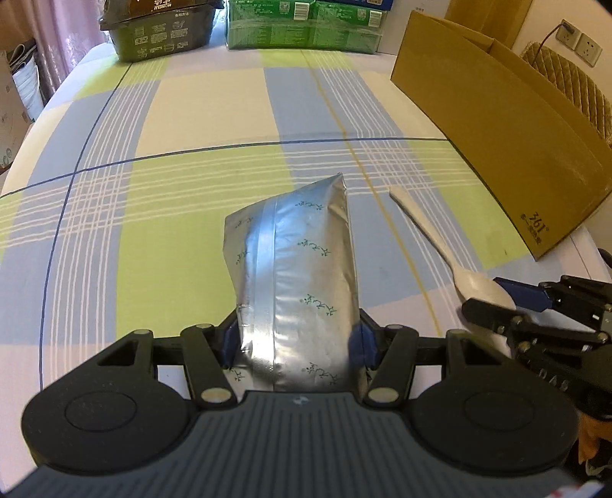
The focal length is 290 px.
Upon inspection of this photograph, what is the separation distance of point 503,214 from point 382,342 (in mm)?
261

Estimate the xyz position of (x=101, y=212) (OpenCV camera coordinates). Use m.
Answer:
(-0.169, -0.028, 0.199)

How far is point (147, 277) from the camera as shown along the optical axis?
0.582 ft

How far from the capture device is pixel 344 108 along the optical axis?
0.313 m

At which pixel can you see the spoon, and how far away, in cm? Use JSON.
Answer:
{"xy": [432, 230], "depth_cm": 23.0}

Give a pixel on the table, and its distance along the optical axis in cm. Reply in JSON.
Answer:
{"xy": [191, 114], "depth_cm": 27.5}

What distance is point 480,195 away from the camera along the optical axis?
0.271m

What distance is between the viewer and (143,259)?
18.5 centimetres

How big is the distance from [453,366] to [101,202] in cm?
26.7

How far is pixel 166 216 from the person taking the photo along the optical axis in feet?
0.675

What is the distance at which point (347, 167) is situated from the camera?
25.9 cm

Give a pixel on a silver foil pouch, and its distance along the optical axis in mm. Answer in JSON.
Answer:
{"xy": [302, 268], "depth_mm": 131}

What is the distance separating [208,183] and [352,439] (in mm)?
220

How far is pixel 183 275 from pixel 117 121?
0.739ft

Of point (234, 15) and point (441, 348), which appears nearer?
point (441, 348)

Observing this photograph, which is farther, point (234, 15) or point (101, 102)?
point (234, 15)

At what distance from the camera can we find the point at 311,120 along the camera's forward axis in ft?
0.955

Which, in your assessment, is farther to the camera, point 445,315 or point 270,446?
point 445,315

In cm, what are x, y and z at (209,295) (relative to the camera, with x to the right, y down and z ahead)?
(-6.0, 3.3, 17.8)

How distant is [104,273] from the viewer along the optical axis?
0.567ft
